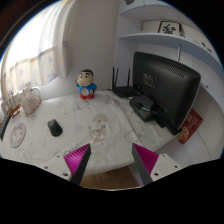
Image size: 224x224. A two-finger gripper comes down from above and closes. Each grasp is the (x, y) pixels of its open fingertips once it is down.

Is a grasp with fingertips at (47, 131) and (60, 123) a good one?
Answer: Yes

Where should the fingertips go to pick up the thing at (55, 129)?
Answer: [[48, 131], [60, 123]]

